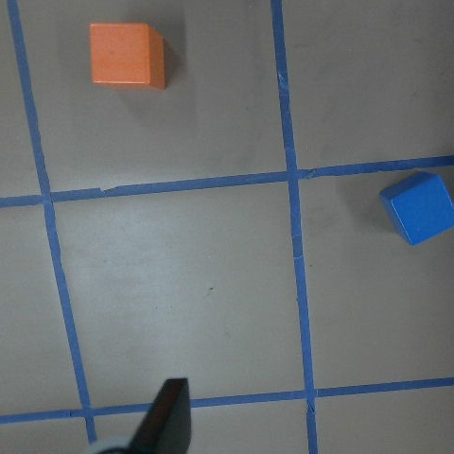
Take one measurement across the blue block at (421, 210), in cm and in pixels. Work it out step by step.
Physical span ~ 5.9 cm
Edge pixels: (406, 179), (434, 235)
Span in pixels = sqrt((434 - 406)**2 + (235 - 179)**2) = 63 px
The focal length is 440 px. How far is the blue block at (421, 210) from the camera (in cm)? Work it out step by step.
Depth = focal length * physical span / span in pixels = 440 * 5.9 / 63 = 41.2 cm
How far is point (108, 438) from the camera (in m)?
0.49
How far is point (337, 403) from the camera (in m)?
0.48
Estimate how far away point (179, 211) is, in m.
0.44
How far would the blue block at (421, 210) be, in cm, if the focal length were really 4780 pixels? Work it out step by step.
Depth = focal length * physical span / span in pixels = 4780 * 5.9 / 63 = 447.7 cm
